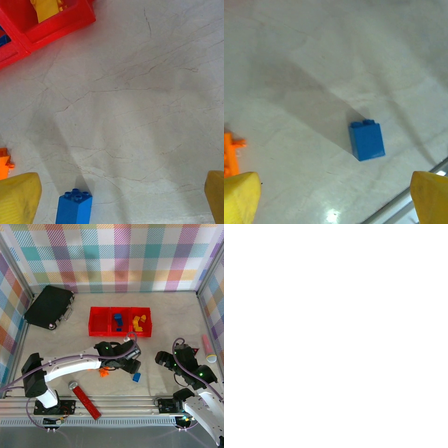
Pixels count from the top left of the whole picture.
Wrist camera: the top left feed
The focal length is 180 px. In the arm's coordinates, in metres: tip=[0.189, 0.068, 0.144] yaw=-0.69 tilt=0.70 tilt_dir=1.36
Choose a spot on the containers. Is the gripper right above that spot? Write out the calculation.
Containers: at (42, 28)
Spot straight below the gripper: (164, 157)
Gap right in the image ≈ -0.153 m
Gap up in the image ≈ 0.181 m
Image right, in the arm's axes = (cos(yaw), sin(yaw)) = (cos(-0.69), sin(-0.69)) = (0.771, -0.637)
Image up, in the arm's axes = (-sin(yaw), cos(yaw)) = (0.637, 0.771)
Move = gap right × image right + gap up × image up = -0.153 × (0.771, -0.637) + 0.181 × (0.637, 0.771) = (-0.003, 0.237) m
New position = tip + move = (0.189, 0.068) + (-0.003, 0.237) = (0.186, 0.305) m
Length of the move = √((-0.003)² + 0.237²) = 0.237 m
Lined up (within 0.02 m)? 0.237 ≥ 0.02, so no
